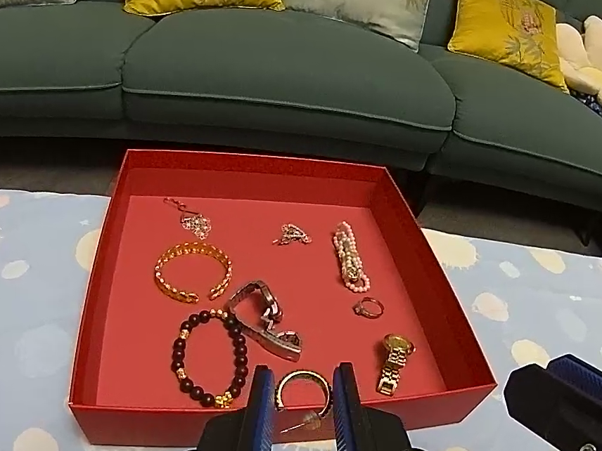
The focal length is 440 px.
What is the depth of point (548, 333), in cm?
35.6
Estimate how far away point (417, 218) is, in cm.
113.9
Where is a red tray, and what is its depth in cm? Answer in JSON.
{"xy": [142, 325], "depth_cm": 27.7}
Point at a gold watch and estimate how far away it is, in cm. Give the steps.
Location: (400, 347)
Edges: (376, 390), (403, 336)
Span in the image = sqrt((403 - 376)^2 + (390 - 336)^2) = 60 px
Actual span: about 4.2 cm
Depth = focal length * actual span / span in the image = 440 * 4.2 / 60 = 30.8 cm
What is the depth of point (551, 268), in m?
0.430
